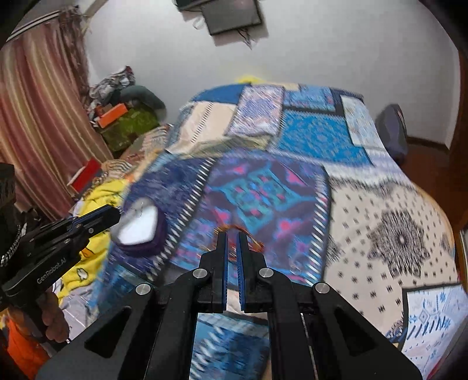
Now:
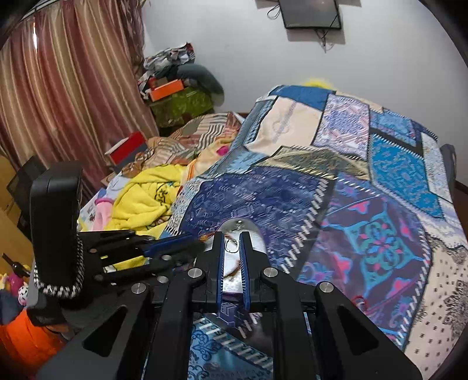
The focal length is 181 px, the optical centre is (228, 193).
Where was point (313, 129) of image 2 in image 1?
[227, 122]
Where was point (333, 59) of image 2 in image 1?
[259, 54]
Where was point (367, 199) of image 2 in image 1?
[247, 163]
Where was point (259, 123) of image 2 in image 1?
[180, 128]
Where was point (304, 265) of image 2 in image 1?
[192, 221]
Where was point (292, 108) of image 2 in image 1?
[209, 109]
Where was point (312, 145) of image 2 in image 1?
[225, 135]
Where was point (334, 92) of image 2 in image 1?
[249, 84]
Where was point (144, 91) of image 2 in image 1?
[93, 120]
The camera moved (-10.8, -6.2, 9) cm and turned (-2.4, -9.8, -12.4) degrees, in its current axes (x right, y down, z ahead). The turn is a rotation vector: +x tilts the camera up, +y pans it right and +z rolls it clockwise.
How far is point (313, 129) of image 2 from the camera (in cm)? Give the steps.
Match in image 1: (227, 122)
Lens distortion: too large to triangulate
Depth ~ 49.2 cm
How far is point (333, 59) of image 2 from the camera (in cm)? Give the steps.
Match in image 1: (259, 54)
Lens distortion: too large to triangulate
Depth ~ 83.1 cm
